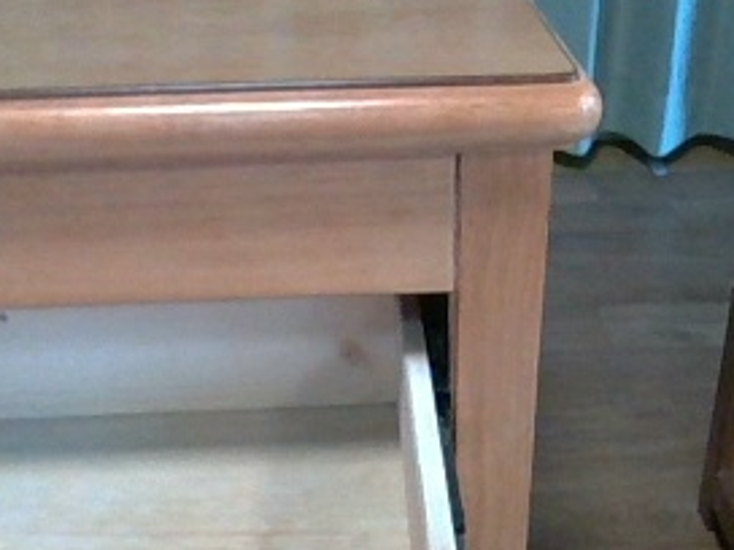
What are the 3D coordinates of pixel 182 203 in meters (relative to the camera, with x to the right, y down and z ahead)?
(-0.072, -0.027, 0.427)

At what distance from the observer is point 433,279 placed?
0.447 m

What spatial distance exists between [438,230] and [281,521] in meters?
0.154

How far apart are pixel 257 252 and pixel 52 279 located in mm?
85

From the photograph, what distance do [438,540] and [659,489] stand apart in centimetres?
63.9

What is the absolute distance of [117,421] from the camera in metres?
0.560

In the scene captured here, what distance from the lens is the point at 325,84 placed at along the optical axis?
41.1 centimetres

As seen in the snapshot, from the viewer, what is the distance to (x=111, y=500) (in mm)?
506

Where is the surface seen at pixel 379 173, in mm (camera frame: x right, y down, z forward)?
(5, -39, 424)

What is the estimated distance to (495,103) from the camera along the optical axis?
409mm

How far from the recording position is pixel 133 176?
16.61 inches

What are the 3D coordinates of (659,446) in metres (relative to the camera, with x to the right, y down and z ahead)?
(0.280, 0.164, 1.012)

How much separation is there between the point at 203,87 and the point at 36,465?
0.759 ft

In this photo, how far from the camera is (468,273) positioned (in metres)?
0.444

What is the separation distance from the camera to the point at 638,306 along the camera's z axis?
1258mm

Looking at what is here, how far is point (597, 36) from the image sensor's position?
5.283 ft
